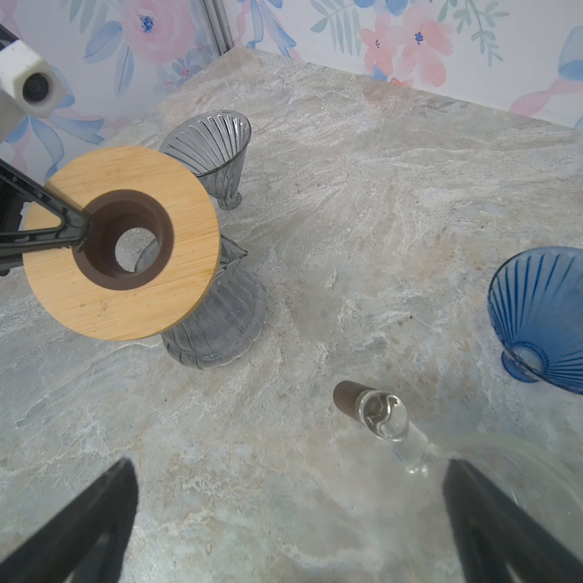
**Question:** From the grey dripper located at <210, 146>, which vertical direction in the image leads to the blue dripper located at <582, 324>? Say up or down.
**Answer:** down

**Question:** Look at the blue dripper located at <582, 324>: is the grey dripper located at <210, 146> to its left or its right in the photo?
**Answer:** left

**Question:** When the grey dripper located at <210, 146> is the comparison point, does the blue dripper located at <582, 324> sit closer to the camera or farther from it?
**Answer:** closer

